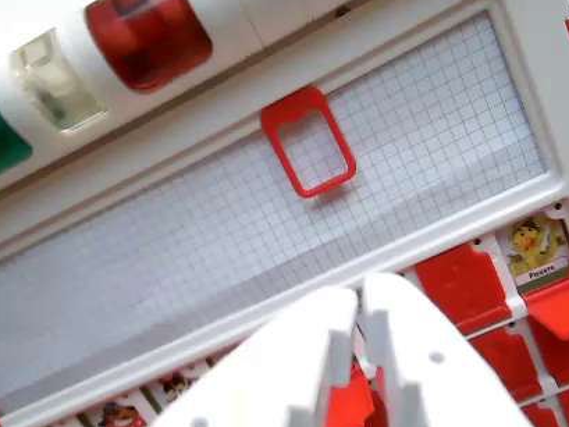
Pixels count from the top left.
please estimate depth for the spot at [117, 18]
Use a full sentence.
The z-distance from the camera to the spot at [117, 18] is 5.8 inches.
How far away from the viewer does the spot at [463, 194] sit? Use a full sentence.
By my estimate, the spot at [463, 194] is 6.9 inches from the camera.
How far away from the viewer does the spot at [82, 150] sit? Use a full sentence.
The distance between the camera and the spot at [82, 150] comes out to 6.8 inches.
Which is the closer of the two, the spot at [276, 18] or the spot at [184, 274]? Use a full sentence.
Comparing the spot at [276, 18] and the spot at [184, 274], the smaller distance from the camera belongs to the spot at [276, 18].
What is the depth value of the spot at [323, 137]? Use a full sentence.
The spot at [323, 137] sits 6.7 inches from the camera.
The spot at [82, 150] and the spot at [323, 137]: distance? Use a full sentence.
Measured in 3D, the distance from the spot at [82, 150] to the spot at [323, 137] is 3.3 inches.
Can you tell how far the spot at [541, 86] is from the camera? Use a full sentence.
The picture puts the spot at [541, 86] at a depth of 6.3 inches.
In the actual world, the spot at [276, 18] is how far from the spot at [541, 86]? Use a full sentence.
The spot at [541, 86] lies at a distance from the spot at [276, 18] of about 3.5 inches.
